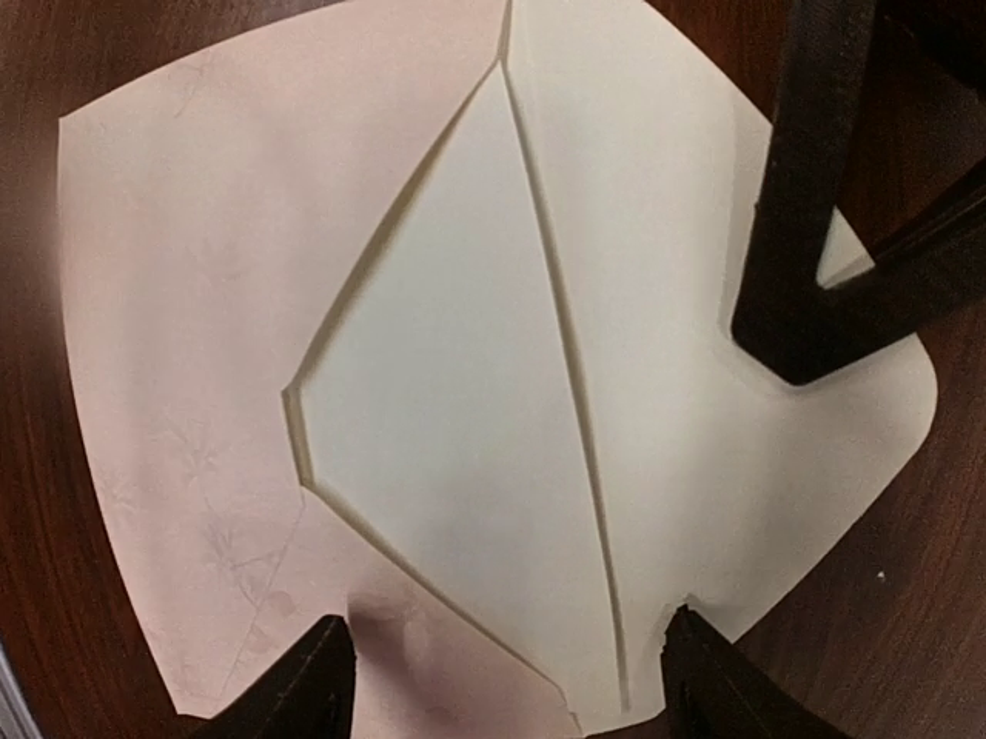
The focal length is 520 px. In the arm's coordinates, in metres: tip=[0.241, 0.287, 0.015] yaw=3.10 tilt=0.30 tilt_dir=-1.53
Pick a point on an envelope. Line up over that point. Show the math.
Envelope: at (402, 257)
Spot straight below the gripper: (509, 626)
Gap right in the image ≈ -0.017 m
Gap up in the image ≈ 0.073 m
Image right, in the arm's axes = (cos(yaw), sin(yaw)) = (cos(3.10), sin(3.10)) = (-0.999, 0.042)
Image up, in the arm's axes = (-sin(yaw), cos(yaw)) = (-0.042, -0.999)
Move = gap right · image right + gap up · image up = -0.017 · (-0.999, 0.042) + 0.073 · (-0.042, -0.999) = (0.014, -0.074) m
Goal = tip + move = (0.241, 0.287) + (0.014, -0.074) = (0.255, 0.213) m
Length of the move = √(0.014² + (-0.074)²) = 0.075 m
Lined up before moving (within 0.02 m)? 0.075 ≥ 0.02, so no
